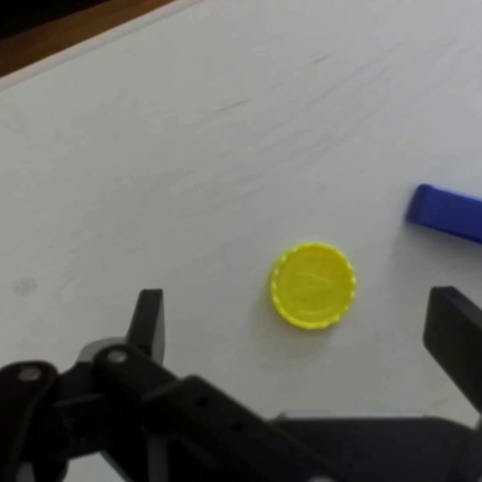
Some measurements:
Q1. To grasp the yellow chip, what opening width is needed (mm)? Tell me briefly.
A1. 32 mm or so.

